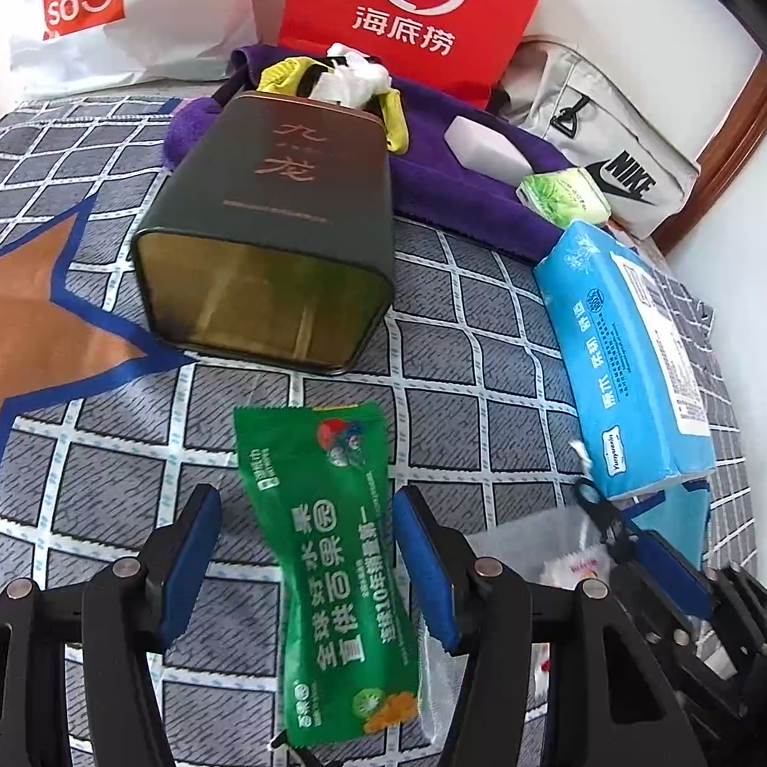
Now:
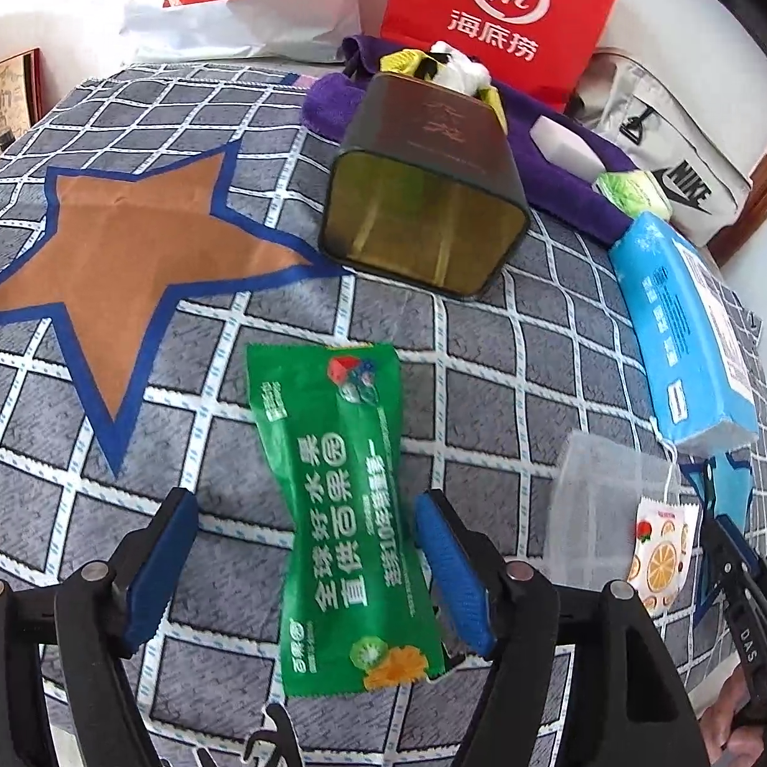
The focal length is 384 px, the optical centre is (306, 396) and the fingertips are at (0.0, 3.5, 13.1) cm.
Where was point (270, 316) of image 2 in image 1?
[101, 428]
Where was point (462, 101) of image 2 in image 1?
[336, 117]
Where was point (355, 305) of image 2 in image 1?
[191, 404]
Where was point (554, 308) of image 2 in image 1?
[455, 362]
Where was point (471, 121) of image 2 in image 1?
[334, 146]
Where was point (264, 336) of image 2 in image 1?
[93, 455]
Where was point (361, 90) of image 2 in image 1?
[214, 121]
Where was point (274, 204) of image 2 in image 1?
[112, 280]
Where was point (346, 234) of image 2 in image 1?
[178, 314]
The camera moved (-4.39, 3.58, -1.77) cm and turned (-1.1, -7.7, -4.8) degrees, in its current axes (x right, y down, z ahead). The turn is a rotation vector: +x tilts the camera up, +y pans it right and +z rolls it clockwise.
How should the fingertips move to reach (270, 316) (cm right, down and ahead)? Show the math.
Match in image 1: (101, 428)
Lens distortion: too large to triangulate
Depth by eye ≈ 15.1 cm
Right of the camera = (x - centre x) * depth / focal length = (270 - 306) * 15.1 / 384 = -1.4 cm
Down from the camera = (y - centre y) * depth / focal length = (316 - 396) * 15.1 / 384 = -3.1 cm
From the fingertips = (right, down, depth) - fingertips = (-1.4, -3.1, 15.1) - (0.0, 3.5, 13.1) = (-1.4, -6.6, 2.0) cm
Between the fingers? no
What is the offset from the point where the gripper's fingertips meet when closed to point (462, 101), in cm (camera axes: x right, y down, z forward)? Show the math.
Match in image 1: (336, 117)
Lens distortion: too large to triangulate
Depth by eye ≈ 15.1 cm
Right of the camera ≈ 8.6 cm
Down from the camera ≈ -16.2 cm
From the fingertips = (right, down, depth) - fingertips = (8.6, -16.2, 15.1) - (0.0, 3.5, 13.1) = (8.6, -19.7, 2.0) cm
Between the fingers? no
